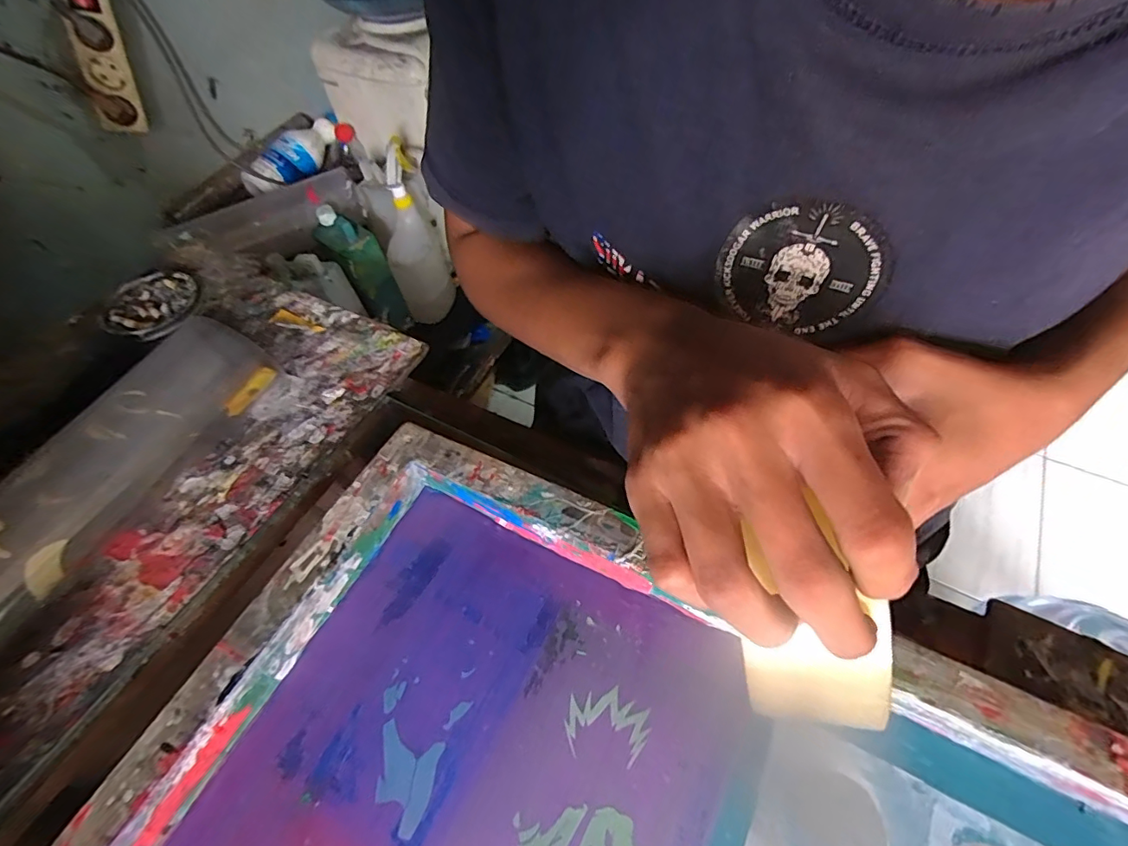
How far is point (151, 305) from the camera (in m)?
0.546
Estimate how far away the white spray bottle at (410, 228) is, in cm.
85.4
